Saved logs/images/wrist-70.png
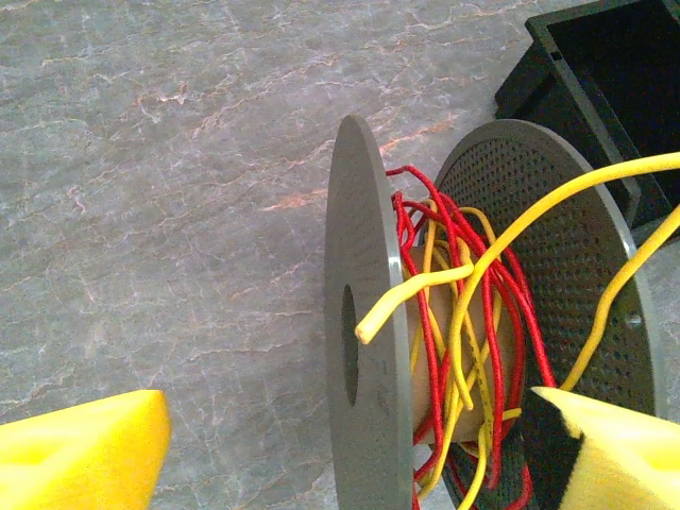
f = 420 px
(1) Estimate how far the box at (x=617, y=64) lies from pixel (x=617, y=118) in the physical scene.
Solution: The 3D distance between pixel (x=617, y=118) and the box at (x=617, y=64) comes to 1.8 inches.
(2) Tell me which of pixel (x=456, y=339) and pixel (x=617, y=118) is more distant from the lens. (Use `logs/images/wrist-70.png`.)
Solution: Comparing how far pixel (x=456, y=339) and pixel (x=617, y=118) are from the camera, the farther is pixel (x=617, y=118).
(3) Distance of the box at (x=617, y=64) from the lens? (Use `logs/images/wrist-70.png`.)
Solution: The camera is separated from the box at (x=617, y=64) by 13.8 inches.
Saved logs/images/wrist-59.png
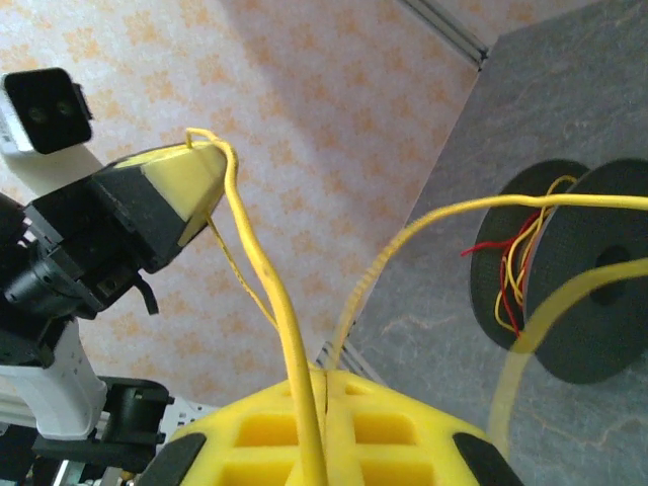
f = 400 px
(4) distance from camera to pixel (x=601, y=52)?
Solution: From the viewpoint of this photo, pixel (x=601, y=52) is 22.4 inches away.
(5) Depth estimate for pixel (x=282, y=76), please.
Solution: Pixel (x=282, y=76) is at a depth of 29.5 inches.
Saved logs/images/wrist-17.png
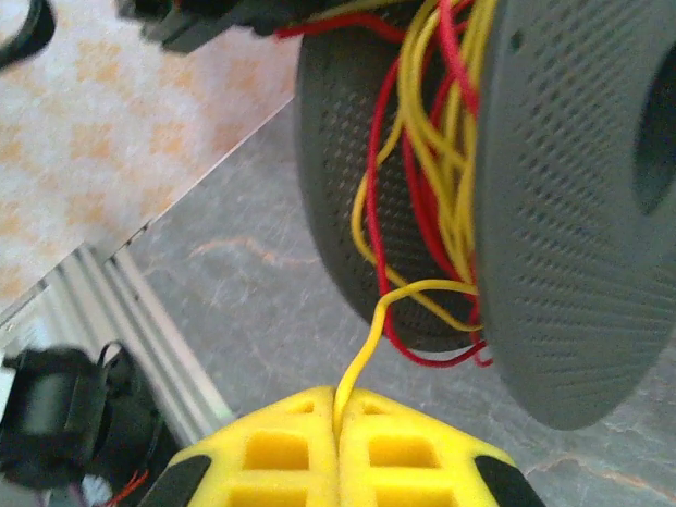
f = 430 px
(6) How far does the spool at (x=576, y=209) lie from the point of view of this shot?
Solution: Relative to the camera, the spool at (x=576, y=209) sits at a depth of 4.0 inches.
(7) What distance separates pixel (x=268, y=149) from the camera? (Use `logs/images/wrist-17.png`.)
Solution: Relative to the camera, pixel (x=268, y=149) sits at a depth of 21.8 inches.
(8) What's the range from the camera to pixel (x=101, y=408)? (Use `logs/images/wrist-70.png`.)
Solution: The depth of pixel (x=101, y=408) is 3.2 inches.
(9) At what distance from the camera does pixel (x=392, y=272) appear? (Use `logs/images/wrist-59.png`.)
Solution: Pixel (x=392, y=272) appears at a camera distance of 31.1 inches.
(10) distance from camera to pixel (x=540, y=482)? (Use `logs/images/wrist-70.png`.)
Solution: Relative to the camera, pixel (x=540, y=482) sits at a depth of 3.3 inches.
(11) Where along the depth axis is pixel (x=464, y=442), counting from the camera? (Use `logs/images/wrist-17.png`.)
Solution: As far as I can tell, pixel (x=464, y=442) is 2.7 inches from the camera.
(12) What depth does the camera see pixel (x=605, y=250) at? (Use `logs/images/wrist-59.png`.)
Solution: The camera sees pixel (x=605, y=250) at a depth of 13.3 inches.
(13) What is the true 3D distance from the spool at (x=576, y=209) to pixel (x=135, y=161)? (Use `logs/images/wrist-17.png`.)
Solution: The segment joining the spool at (x=576, y=209) and pixel (x=135, y=161) has a length of 23.3 inches.
